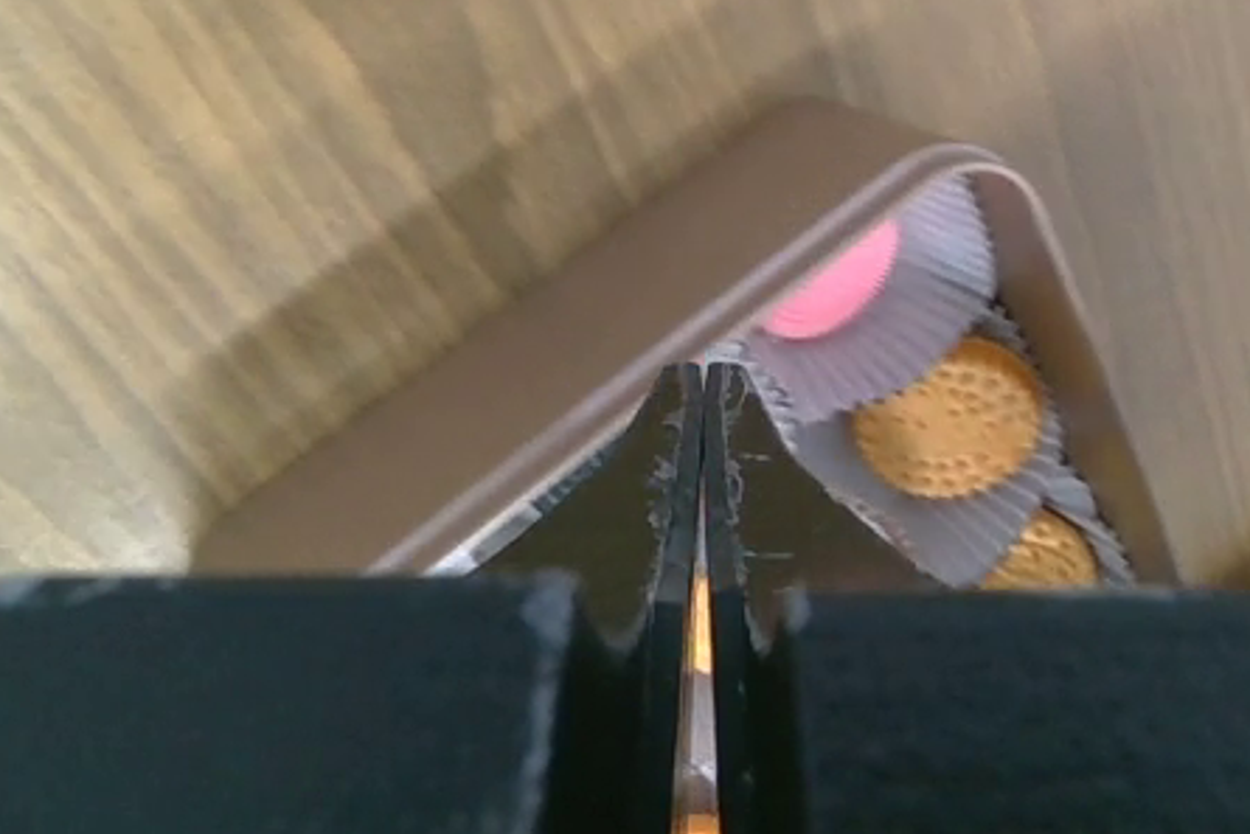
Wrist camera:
### Please work out how wide the orange cookie at 959,433 is. Use a full sentence.
To fit around the orange cookie at 959,433, the fingers should spread 4.4 cm.

### How far does the orange cookie at 959,433 lie from the point of view of this shot? Use a full sentence.
The orange cookie at 959,433 has a depth from the camera of 26.7 cm.

### Need depth of the pink cookie at 832,310 from the camera. Use a full sentence.
The pink cookie at 832,310 sits 24.2 cm from the camera.

